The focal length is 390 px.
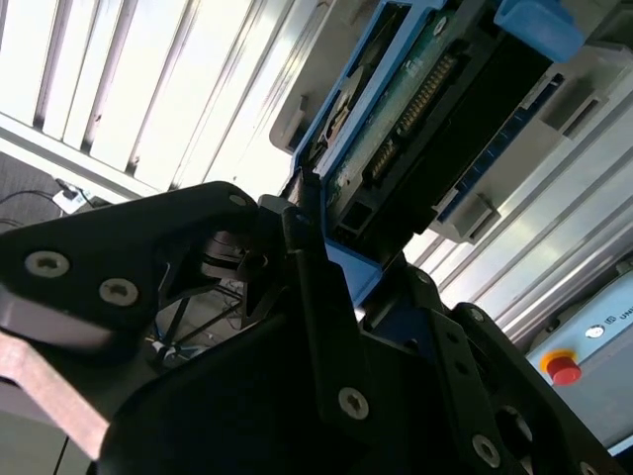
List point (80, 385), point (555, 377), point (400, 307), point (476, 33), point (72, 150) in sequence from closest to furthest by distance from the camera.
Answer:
point (80, 385)
point (476, 33)
point (400, 307)
point (72, 150)
point (555, 377)

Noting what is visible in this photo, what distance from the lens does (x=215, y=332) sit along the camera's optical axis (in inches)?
62.50

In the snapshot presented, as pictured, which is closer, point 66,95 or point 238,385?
point 238,385

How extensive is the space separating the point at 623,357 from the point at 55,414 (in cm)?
52.0

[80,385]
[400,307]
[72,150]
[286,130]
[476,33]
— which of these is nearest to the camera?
[80,385]

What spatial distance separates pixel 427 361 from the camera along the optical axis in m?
0.09

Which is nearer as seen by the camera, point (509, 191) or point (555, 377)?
point (509, 191)

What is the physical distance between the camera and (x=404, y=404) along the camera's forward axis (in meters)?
0.08

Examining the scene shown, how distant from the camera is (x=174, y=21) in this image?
0.29 m

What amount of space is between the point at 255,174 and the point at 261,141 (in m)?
0.03

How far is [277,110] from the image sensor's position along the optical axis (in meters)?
0.32

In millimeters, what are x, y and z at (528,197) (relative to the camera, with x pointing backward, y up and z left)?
(-354, 35, -194)

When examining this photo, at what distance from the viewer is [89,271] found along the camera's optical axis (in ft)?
0.23

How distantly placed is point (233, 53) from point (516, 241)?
30.7 cm

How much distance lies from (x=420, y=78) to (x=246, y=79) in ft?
0.75

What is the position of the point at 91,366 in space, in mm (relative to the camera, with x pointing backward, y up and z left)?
(-64, -22, 37)

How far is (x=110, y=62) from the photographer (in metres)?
0.30

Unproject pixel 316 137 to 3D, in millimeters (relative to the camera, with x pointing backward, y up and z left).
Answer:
(-202, 51, -1)

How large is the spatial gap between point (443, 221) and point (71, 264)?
30.2 centimetres

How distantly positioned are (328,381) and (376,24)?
7.09 inches

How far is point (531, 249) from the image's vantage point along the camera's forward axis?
38.4cm

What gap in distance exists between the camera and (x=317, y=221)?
0.410ft

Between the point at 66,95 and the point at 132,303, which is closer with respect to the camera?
the point at 132,303
